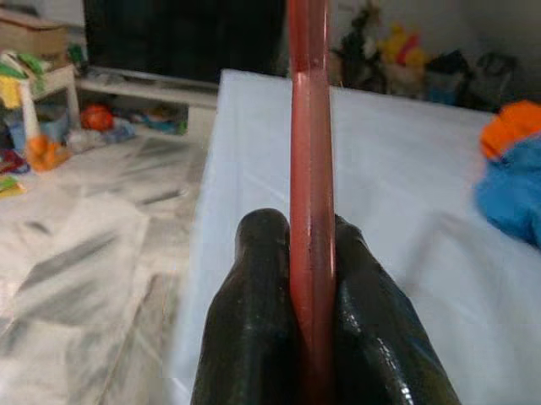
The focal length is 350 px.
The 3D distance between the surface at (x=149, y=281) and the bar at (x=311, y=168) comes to 121.0 cm.
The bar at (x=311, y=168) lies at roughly 7.1 cm from the camera.
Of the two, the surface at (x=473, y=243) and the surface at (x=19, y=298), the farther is the surface at (x=19, y=298).
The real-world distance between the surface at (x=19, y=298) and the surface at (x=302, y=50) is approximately 125.2 cm.
